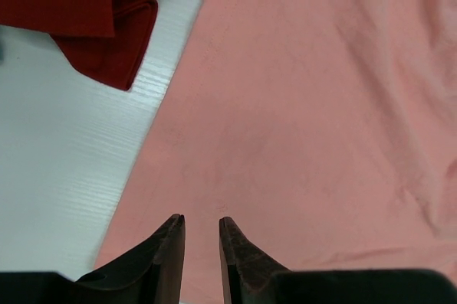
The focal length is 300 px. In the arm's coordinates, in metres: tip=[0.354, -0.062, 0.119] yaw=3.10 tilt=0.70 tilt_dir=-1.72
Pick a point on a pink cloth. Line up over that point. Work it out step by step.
Pink cloth: pixel (304, 125)
Going straight down, the gripper lands at: (195, 183)
Offset right in the picture ≈ 0.091 m
Offset up in the picture ≈ 0.048 m
Picture right, in the arm's axes = (cos(yaw), sin(yaw)) = (cos(3.10), sin(3.10)) = (-0.999, 0.042)
Picture up, in the arm's axes = (-sin(yaw), cos(yaw)) = (-0.042, -0.999)
Move = offset right × picture right + offset up × picture up = 0.091 × (-0.999, 0.042) + 0.048 × (-0.042, -0.999) = (-0.093, -0.044) m
Goal = tip + move = (0.354, -0.062) + (-0.093, -0.044) = (0.261, -0.106) m
Distance to move = √((-0.093)² + (-0.044)²) = 0.103 m
Lined up to begin with (within 0.02 m)? 0.103 ≥ 0.02, so no
